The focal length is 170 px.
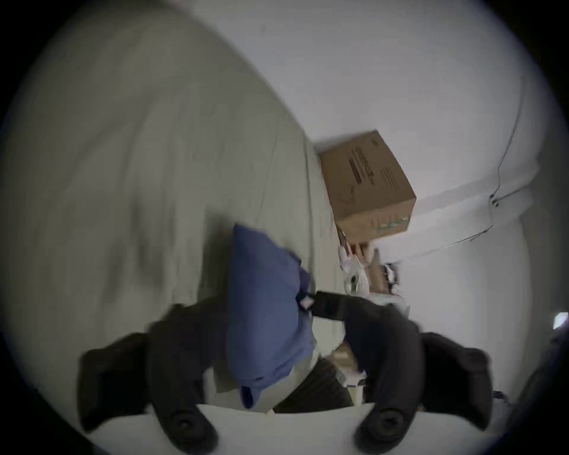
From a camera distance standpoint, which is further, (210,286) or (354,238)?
(354,238)

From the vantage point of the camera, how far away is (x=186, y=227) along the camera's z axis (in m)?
0.162

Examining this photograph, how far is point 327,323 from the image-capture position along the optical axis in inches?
17.85

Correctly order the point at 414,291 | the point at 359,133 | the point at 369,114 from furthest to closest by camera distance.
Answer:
the point at 414,291, the point at 359,133, the point at 369,114

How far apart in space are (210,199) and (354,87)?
1.063 metres

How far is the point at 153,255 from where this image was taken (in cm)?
12.1

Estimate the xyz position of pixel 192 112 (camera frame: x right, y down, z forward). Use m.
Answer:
(-0.145, -0.182, 0.199)

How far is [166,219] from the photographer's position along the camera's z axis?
0.467ft

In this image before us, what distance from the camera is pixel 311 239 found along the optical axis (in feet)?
1.621

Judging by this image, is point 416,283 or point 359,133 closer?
point 359,133

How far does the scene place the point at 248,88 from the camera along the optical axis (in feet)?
1.351

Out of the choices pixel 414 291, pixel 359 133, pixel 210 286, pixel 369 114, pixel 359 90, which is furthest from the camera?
pixel 414 291

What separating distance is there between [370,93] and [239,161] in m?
1.028

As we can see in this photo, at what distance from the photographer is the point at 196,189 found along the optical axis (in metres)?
0.186

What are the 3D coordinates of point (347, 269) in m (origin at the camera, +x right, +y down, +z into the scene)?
(0.309, 0.204, 0.783)

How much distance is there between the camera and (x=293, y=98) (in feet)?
2.601

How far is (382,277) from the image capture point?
178.1cm

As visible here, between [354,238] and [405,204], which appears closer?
[405,204]

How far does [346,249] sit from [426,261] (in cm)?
289.3

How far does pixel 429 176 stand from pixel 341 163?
4.276 feet

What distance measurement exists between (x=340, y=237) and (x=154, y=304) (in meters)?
0.991

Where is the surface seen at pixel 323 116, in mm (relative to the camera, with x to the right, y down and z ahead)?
(249, -717, 914)

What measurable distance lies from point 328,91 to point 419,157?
1110mm
